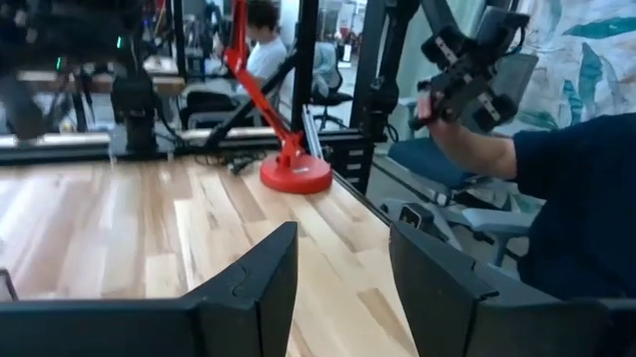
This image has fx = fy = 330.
(1) How much distance lies between point (56, 81) and the person at (558, 188), point to point (millimeters)?
Solution: 750 millimeters.
(2) I'd like the distance from the camera to the person at (558, 188). In millimeters, please.
Solution: 582 millimeters.
(3) Please compare point (56, 81) and point (72, 155) and say which is nearer to the camera.
Solution: Point (56, 81).
(4) Checking: how far is point (162, 241) from point (72, 155) (millimeters)?
Solution: 361 millimeters.
(5) quick q: point (156, 104) under 550 millimeters from the cam? Yes or no?
Solution: No.
(6) From this vantage point, how far off is point (299, 315) (millimeters)?
Solution: 356 millimeters.
(7) Okay, point (235, 171) versus point (96, 214): which one's closer to the camera?
Solution: Point (96, 214).
(8) what depth is point (162, 241) at
In millimeters, please.
Solution: 447 millimeters.
